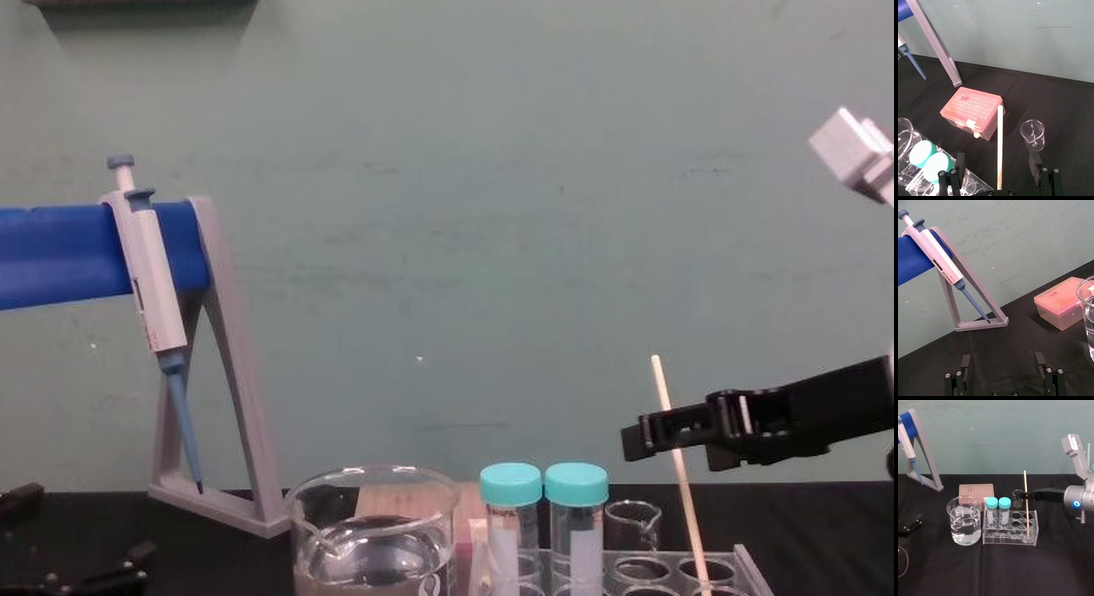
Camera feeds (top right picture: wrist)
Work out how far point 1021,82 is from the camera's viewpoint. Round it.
0.42 metres.
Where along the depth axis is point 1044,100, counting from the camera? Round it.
0.36 metres.
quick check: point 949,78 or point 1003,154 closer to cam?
Point 1003,154.
